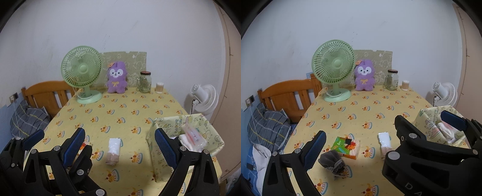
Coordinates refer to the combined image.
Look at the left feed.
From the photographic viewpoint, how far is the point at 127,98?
55.9cm

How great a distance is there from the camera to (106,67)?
650 millimetres

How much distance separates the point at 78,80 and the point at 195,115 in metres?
0.505

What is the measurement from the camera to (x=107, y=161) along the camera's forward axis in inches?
8.40

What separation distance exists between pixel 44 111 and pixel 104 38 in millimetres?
926

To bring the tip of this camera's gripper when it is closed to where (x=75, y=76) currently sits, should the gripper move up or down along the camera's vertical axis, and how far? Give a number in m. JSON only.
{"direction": "up", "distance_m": 0.166}

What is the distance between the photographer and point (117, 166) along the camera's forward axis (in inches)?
8.34

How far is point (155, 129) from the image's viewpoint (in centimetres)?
20.8

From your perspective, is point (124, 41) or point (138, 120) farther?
point (124, 41)

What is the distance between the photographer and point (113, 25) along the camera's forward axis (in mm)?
484

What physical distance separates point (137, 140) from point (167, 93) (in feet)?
1.557

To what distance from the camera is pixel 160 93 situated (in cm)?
60.1

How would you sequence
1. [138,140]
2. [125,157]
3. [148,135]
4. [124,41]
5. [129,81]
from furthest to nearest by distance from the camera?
[129,81] → [124,41] → [138,140] → [148,135] → [125,157]

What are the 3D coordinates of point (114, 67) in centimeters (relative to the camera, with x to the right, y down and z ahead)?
(-3.9, -24.3, 60.0)

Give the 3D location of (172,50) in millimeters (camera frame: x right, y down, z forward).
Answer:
(408, -409, 548)

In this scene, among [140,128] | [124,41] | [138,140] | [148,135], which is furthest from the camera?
[124,41]

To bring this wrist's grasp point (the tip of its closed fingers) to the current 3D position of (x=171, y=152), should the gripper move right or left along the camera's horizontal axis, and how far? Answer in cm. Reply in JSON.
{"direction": "right", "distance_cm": 4.6}

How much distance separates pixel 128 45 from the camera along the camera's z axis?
1.841 feet

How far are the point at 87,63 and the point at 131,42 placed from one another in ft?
1.215

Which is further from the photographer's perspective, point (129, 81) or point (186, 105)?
point (186, 105)

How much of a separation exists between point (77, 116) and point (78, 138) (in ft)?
1.195

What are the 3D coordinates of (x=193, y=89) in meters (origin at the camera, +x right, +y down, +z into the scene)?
(0.588, -0.110, 0.561)

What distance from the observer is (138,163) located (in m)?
0.216

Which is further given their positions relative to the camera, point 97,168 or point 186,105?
point 186,105

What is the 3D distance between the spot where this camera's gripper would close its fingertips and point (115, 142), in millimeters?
160

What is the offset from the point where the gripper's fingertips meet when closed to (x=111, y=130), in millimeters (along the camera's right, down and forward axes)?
(-30, 65, 207)

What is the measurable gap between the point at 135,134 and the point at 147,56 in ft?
1.808
